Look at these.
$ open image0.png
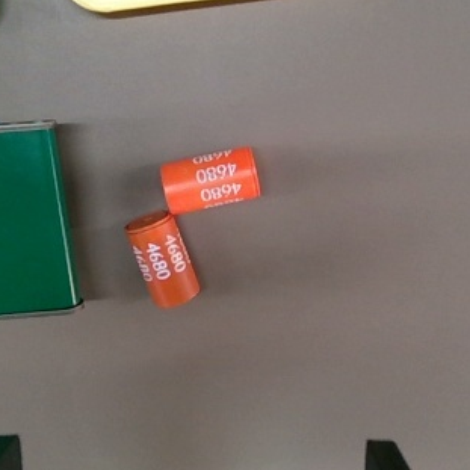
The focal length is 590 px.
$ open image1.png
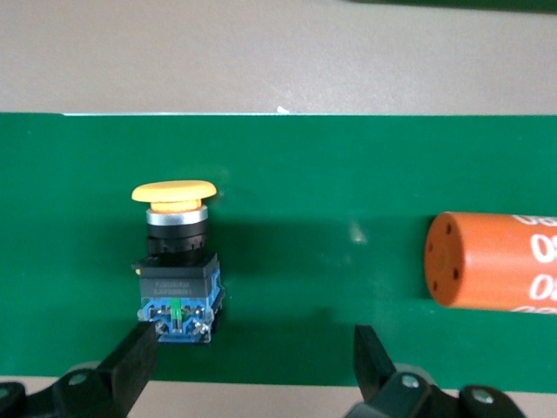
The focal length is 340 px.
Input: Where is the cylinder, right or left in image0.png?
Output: Left
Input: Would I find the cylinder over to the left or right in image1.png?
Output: Right
